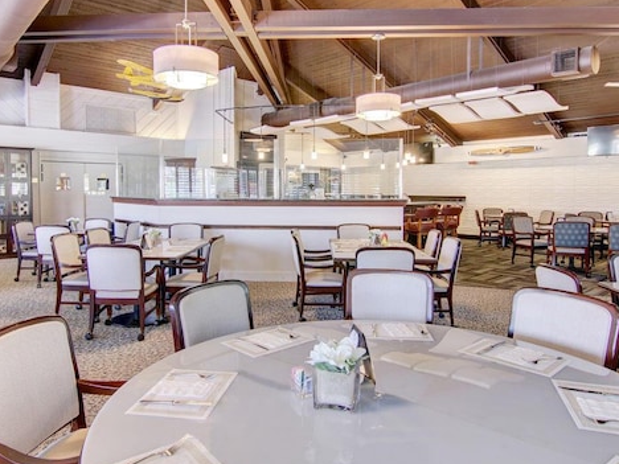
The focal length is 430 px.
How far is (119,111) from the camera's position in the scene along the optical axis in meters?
9.85

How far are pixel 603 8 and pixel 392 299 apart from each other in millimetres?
4615

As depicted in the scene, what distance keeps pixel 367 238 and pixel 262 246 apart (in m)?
1.68

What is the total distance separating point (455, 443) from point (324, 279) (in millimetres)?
3499

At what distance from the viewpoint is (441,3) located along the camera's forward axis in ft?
21.9

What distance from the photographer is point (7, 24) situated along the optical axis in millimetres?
3680

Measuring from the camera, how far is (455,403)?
1368 mm

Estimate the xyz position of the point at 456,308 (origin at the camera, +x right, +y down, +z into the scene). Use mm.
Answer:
(1803, 934, 5429)

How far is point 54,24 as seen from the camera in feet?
16.5

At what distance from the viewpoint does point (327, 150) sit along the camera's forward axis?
12715 millimetres

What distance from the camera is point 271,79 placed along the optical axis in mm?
8480

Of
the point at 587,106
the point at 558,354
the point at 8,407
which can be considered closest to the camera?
the point at 8,407

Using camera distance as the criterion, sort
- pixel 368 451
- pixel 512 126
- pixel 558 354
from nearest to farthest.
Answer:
pixel 368 451 → pixel 558 354 → pixel 512 126

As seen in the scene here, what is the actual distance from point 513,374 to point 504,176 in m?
12.3

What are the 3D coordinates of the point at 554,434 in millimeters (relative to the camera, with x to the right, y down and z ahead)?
(653, 538, 1207)

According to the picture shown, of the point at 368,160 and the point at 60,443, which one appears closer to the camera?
the point at 60,443

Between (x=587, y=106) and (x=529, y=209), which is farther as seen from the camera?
(x=529, y=209)

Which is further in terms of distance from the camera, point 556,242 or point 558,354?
point 556,242

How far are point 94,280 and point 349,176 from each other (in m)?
7.18

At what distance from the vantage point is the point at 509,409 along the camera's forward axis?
4.40 ft

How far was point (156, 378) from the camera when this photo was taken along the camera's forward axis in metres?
1.50

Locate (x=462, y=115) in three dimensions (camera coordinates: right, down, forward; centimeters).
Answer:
(319, -245, 906)

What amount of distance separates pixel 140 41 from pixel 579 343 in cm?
922
